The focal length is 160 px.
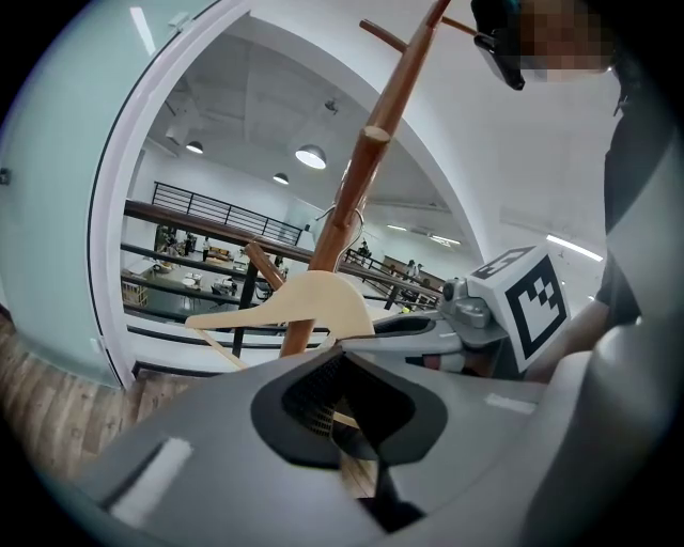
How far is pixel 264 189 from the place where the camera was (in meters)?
5.614

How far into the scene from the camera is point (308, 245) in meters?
6.547

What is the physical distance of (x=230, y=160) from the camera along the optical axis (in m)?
4.389

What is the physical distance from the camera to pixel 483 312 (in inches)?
4.11

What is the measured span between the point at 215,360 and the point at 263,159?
6.462 metres

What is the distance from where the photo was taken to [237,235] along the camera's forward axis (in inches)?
29.41

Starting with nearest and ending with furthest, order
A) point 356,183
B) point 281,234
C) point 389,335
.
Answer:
point 389,335 → point 356,183 → point 281,234

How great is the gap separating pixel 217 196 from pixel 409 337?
7157 millimetres

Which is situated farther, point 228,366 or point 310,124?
point 310,124

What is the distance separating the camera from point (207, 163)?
4087 mm

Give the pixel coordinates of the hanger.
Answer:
(305, 305)

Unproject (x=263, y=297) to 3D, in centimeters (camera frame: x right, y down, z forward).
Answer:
(-308.1, 106.8, 592.7)

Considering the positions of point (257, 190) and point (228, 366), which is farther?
point (257, 190)

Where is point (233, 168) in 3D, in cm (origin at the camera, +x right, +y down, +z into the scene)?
(-393.8, -372.8, 463.0)

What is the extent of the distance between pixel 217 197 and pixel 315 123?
447.0 centimetres

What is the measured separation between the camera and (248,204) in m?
5.533

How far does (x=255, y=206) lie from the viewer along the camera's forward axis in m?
5.716

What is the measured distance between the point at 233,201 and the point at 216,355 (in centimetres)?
624.7
